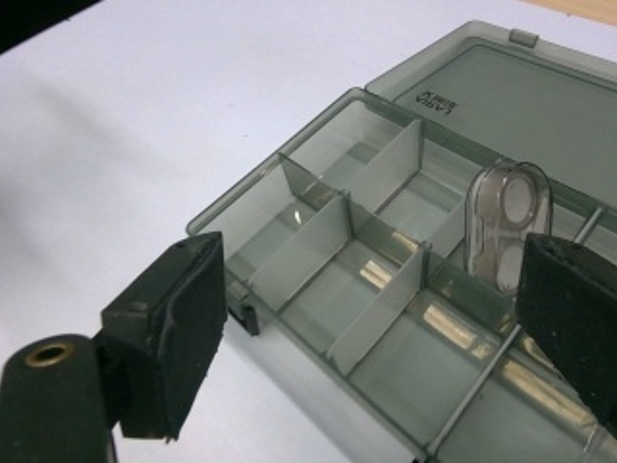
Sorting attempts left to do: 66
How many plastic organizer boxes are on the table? There is one plastic organizer box.
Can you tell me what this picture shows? It shows an open, translucent grey-green compartment box on a white surface, with a small clear plastic object with two round parts near its middle and black gripper fingers on either side.
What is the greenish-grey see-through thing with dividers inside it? It is a plastic compartment box with its lid open.
Say the depth of pixel (112, 180). In cm, please. Return JSON. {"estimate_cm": 30.0}
Does the gap between the lens and the box at (594, 145) exceed 10 centimeters? Return JSON. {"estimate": true}
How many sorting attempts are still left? There are 66 sorting attempts left.
